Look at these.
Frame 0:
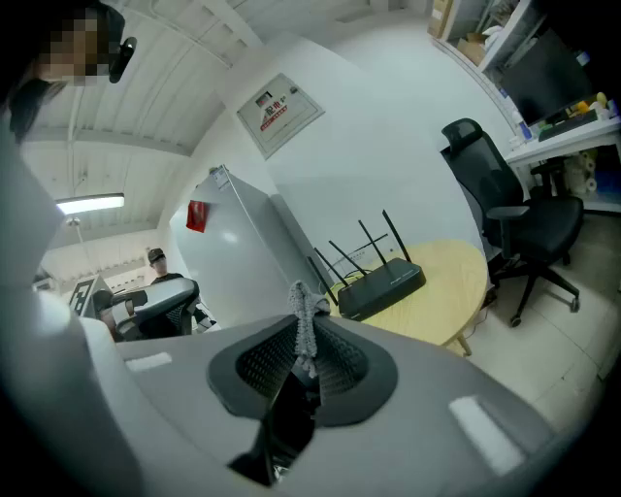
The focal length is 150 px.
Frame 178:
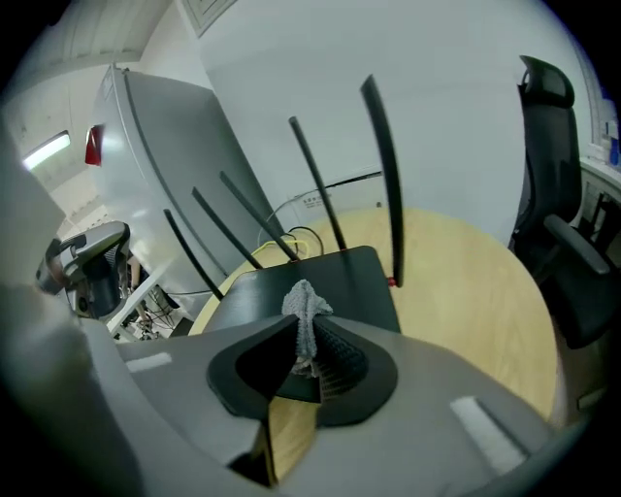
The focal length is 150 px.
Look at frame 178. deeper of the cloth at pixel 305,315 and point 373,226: Point 373,226
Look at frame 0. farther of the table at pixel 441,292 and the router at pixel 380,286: The router
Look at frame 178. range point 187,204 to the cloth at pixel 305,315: 0.43 m
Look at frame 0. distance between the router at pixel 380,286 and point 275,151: 0.86 m
